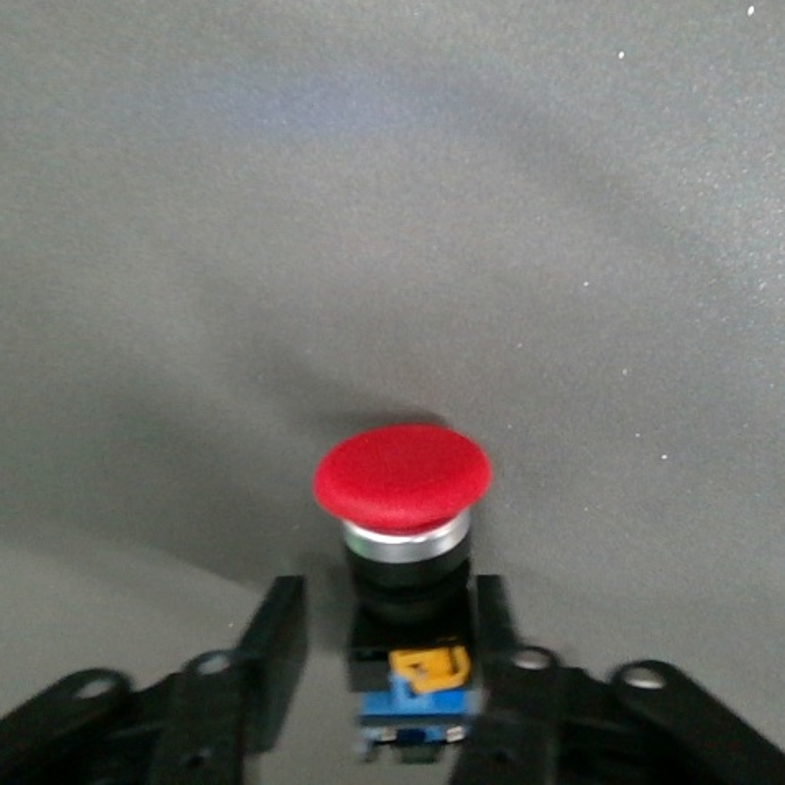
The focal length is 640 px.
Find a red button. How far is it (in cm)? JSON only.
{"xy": [398, 480], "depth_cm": 13.4}
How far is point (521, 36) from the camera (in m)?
0.126
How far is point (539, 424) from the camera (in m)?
0.158
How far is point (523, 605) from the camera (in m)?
0.180
